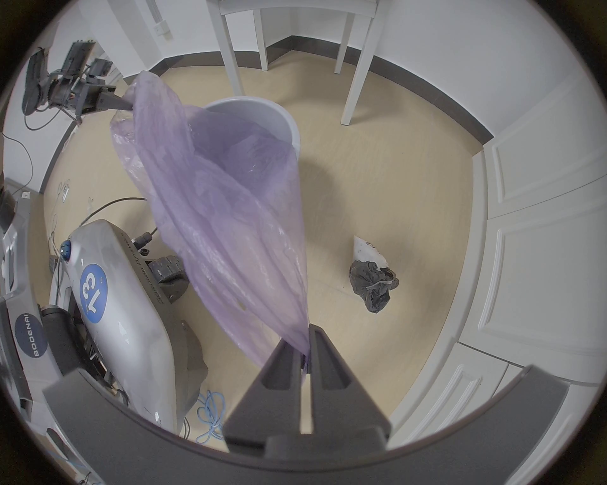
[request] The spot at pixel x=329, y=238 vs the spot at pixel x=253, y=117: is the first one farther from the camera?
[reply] Yes.
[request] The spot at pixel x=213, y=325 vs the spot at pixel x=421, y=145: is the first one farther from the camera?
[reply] No.
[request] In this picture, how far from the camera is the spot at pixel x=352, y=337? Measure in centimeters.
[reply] 39 centimeters.
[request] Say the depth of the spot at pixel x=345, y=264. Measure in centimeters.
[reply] 41 centimeters.
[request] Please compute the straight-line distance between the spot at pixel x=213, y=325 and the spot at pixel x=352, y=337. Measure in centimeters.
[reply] 37 centimeters.
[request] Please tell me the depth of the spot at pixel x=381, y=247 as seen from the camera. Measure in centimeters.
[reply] 42 centimeters.
